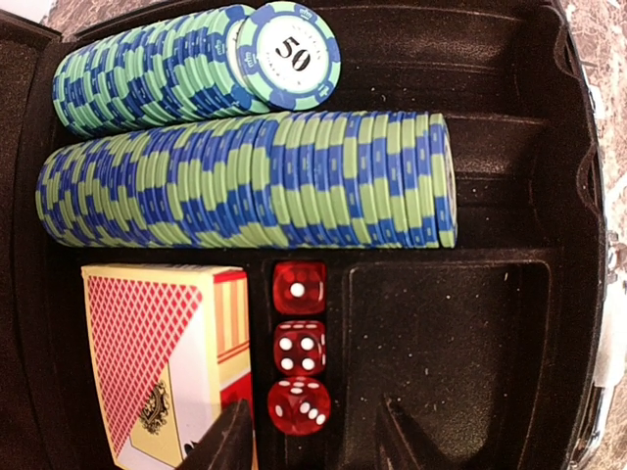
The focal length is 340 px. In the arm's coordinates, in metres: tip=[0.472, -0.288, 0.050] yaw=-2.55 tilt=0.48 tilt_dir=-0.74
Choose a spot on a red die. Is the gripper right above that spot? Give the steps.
Red die: pixel (299, 401)
Going straight down, the gripper lands at: (315, 404)
Error right in the image ~ -0.005 m
Error up in the image ~ 0.001 m
Image right, in the arm's axes = (cos(yaw), sin(yaw)) = (cos(-2.55), sin(-2.55)) = (-0.830, -0.558)
Image up, in the arm's axes = (-sin(yaw), cos(yaw)) = (0.558, -0.830)
Move = error right * image right + error up * image up = -0.005 * (-0.830, -0.558) + 0.001 * (0.558, -0.830) = (0.005, 0.002) m
New position = tip + move = (0.472, -0.288) + (0.005, 0.002) = (0.477, -0.286) m
Length of the move = sqrt(0.005**2 + 0.002**2) = 0.005 m
Lined up (within 0.02 m)? 0.005 < 0.02, so yes
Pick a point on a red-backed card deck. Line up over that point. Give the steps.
Red-backed card deck: pixel (168, 325)
Going straight down, the gripper lands at: (315, 404)
Error right in the image ~ -0.043 m
Error up in the image ~ 0.028 m
Image right, in the arm's axes = (cos(yaw), sin(yaw)) = (cos(-2.55), sin(-2.55)) = (-0.830, -0.558)
Image up, in the arm's axes = (-sin(yaw), cos(yaw)) = (0.558, -0.830)
Move = error right * image right + error up * image up = -0.043 * (-0.830, -0.558) + 0.028 * (0.558, -0.830) = (0.051, 0.001) m
New position = tip + move = (0.472, -0.288) + (0.051, 0.001) = (0.523, -0.287) m
Length of the move = sqrt(0.051**2 + 0.001**2) = 0.051 m
Lined up before the move (within 0.02 m)? 0.051 >= 0.02, so no
